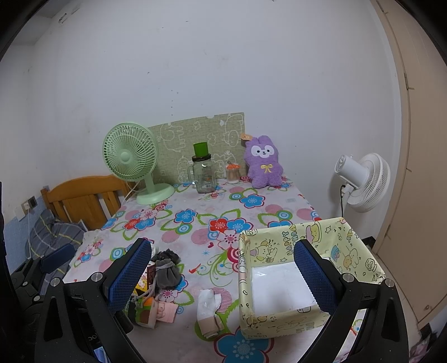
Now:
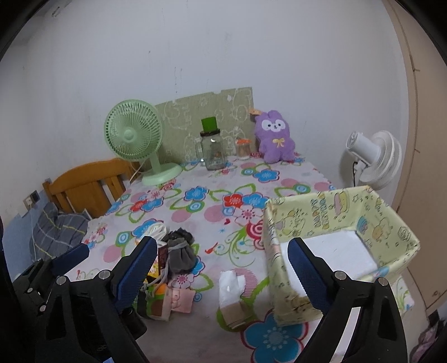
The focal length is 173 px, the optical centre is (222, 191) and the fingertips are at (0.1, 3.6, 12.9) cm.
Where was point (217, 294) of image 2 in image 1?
[195, 309]
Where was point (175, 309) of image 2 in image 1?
[160, 319]
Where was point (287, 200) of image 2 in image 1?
[259, 232]
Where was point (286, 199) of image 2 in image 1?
[259, 231]
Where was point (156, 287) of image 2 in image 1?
[144, 299]
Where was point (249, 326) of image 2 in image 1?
[222, 337]
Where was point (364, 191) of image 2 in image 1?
[337, 223]
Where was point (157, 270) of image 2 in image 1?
[146, 285]
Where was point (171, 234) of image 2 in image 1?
[160, 254]
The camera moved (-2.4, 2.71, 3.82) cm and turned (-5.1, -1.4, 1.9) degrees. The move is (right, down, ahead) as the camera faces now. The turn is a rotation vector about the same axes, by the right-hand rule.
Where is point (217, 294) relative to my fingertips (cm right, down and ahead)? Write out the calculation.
Match in image 1: (195, 309)
Lens distortion: too large to triangulate
Depth ≈ 22.5 cm
Right of the camera ≈ -0.8 cm
Down from the camera ≈ 15.5 cm
Offset = (right, down, depth) - fingertips = (-0.8, 15.5, 22.5) - (0.1, 3.6, 12.9) = (-0.9, 11.9, 9.6) cm
Is that point where the fingertips would close? no
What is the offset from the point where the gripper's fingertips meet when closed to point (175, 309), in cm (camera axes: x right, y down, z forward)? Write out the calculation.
Match in image 1: (160, 319)
Lens distortion: too large to triangulate
Depth ≈ 20.2 cm
Right of the camera ≈ -6.8 cm
Down from the camera ≈ 17.3 cm
Offset = (right, down, depth) - fingertips = (-6.8, 17.3, 20.2) - (0.1, 3.6, 12.9) = (-6.9, 13.7, 7.3) cm
Is that point where the fingertips would close? no
